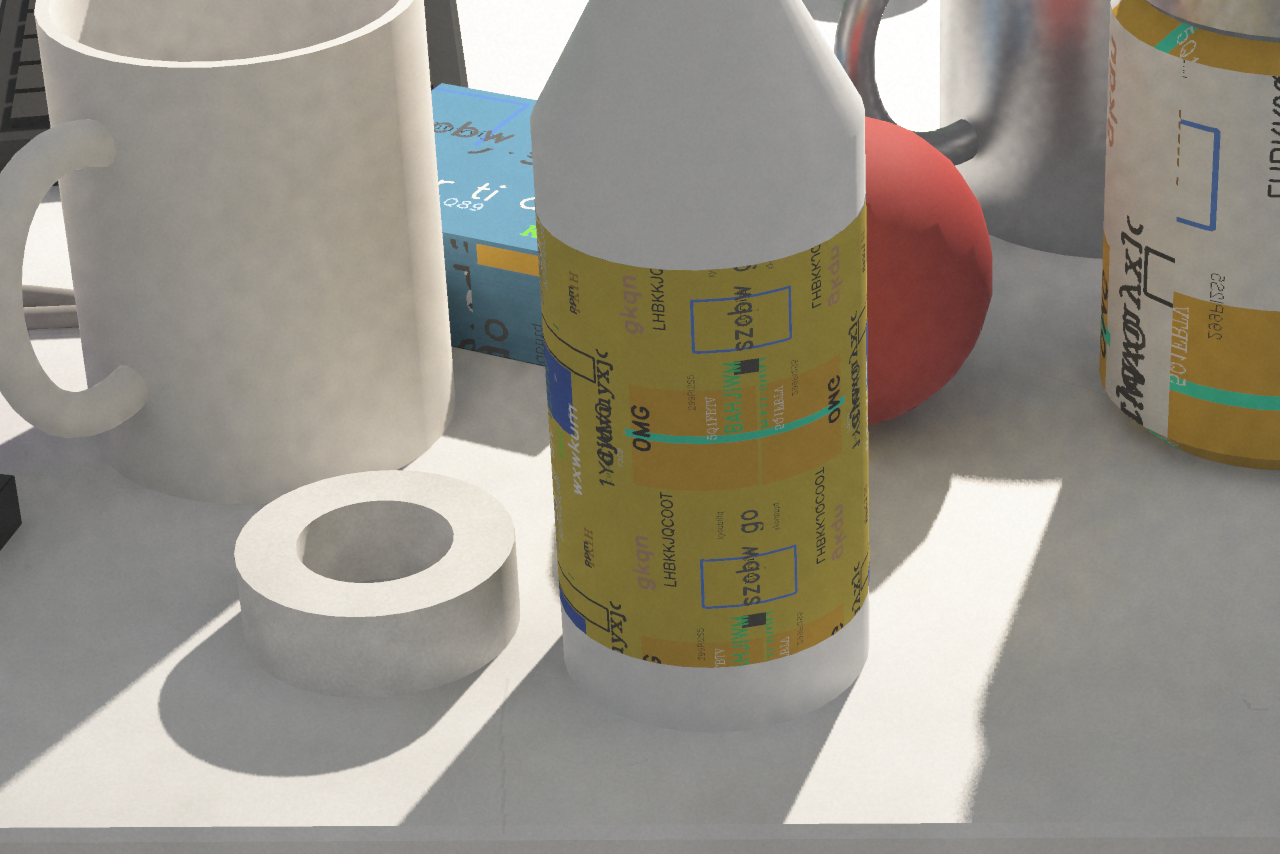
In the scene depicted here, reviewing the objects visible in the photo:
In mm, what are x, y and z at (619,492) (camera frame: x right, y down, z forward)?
(-4, 12, 614)

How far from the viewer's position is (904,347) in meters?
0.701

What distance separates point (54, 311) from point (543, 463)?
5.50 inches

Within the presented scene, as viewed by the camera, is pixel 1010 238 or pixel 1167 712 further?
pixel 1010 238

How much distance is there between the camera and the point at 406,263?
2.331 ft

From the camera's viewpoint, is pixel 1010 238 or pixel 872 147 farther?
pixel 1010 238

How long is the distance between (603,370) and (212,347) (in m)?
0.128

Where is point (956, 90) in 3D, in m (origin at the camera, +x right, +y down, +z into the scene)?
(0.078, -0.083, 0.812)

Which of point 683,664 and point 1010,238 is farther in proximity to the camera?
point 1010,238

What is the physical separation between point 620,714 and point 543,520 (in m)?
0.077

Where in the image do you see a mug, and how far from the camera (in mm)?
[237, 241], 686 mm

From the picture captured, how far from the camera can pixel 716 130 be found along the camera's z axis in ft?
1.895

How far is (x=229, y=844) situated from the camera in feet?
2.016

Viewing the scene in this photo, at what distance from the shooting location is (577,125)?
23.10 inches

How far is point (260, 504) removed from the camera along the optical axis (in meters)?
0.718

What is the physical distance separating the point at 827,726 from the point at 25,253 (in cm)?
29.2

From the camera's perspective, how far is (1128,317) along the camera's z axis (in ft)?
2.337

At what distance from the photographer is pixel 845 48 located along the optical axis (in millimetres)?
782
